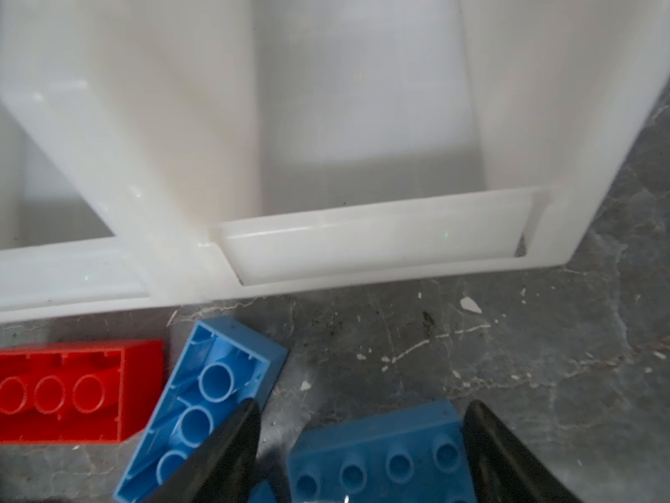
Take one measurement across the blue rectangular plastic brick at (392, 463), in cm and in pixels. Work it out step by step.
Real size ≈ 5.6 cm
Edge pixels: (289, 483), (465, 450)
Apparent size = √((465 − 289)² + (483 − 450)²) = 179 px
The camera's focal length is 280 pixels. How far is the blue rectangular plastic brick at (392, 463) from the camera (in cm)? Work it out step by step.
Distance from the camera = focal length × real size / apparent size = 280 × 5.6 / 179 = 8.8 cm
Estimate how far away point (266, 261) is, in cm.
8.6
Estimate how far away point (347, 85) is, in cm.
12.9
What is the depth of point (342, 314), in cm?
12.2
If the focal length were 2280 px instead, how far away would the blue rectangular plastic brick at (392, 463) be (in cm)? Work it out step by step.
Distance from the camera = focal length × real size / apparent size = 2280 × 5.6 / 179 = 71.3 cm
